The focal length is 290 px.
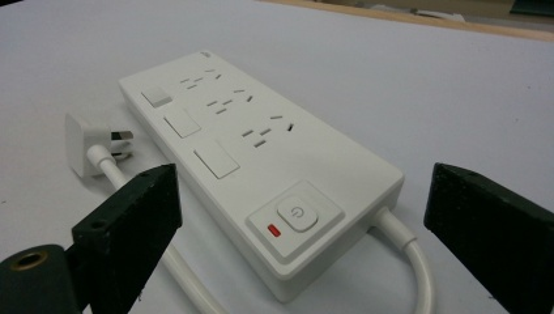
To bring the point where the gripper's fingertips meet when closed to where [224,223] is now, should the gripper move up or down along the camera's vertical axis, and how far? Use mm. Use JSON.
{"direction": "down", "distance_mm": 26}

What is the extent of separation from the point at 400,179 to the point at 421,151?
6.1 cm

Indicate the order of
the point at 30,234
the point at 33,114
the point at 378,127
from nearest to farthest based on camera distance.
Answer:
the point at 30,234
the point at 378,127
the point at 33,114

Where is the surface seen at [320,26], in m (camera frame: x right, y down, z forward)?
(0.056, -0.164, 0.357)

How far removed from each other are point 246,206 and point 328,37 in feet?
0.879

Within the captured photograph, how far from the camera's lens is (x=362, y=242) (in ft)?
0.486

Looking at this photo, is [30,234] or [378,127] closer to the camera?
[30,234]

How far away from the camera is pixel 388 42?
31.8cm

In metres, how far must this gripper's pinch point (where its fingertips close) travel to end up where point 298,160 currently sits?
0.046

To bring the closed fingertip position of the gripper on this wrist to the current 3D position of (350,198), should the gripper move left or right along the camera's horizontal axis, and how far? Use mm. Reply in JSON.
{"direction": "right", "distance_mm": 27}

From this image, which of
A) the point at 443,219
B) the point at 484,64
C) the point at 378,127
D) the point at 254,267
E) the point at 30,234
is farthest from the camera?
the point at 484,64

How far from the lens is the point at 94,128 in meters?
0.174

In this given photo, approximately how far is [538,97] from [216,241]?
0.903ft

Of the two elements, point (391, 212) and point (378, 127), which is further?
point (378, 127)

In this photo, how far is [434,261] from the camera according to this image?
0.140 meters

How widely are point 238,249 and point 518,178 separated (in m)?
0.172

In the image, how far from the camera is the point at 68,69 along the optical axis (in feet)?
0.990

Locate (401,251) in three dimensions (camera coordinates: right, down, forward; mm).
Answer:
(64, 48, 144)

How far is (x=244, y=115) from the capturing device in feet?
0.621

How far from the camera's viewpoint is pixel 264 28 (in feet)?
1.190

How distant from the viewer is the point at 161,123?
0.186 m

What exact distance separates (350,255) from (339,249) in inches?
0.53

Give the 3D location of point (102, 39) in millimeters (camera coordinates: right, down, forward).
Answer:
(-222, -149, 360)

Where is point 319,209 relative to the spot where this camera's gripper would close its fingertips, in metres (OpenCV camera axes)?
(0.011, 0.018, 0.019)

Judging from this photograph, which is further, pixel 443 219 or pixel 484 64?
pixel 484 64

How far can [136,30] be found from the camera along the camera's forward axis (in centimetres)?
37.7

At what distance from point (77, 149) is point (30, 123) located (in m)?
0.100
